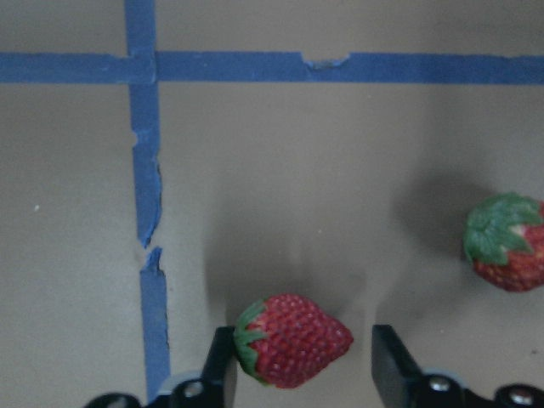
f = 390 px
the red strawberry near (287, 340) width	3.2 cm
the red strawberry near (287, 340) depth from viewpoint	12.4 cm
